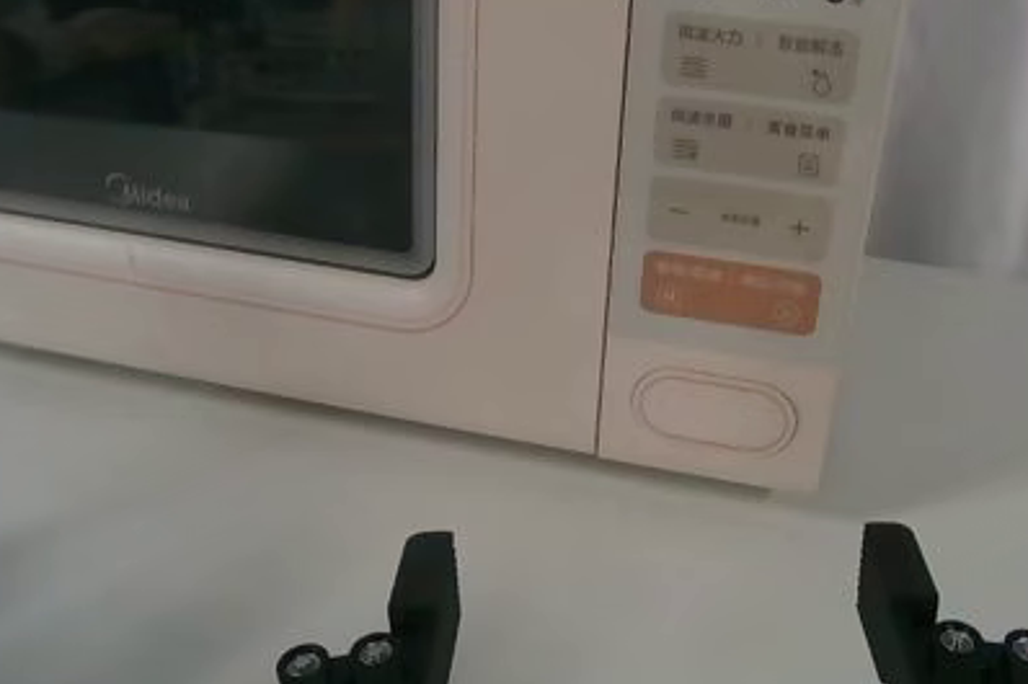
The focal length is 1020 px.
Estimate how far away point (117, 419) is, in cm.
38.9
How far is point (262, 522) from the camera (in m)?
0.346
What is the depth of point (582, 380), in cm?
36.2
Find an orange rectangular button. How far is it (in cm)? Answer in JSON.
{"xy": [683, 285], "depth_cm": 33.9}
